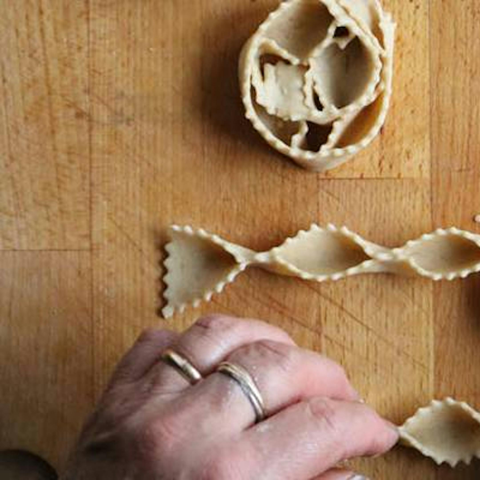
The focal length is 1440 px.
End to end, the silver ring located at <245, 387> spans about 2.1 cm.
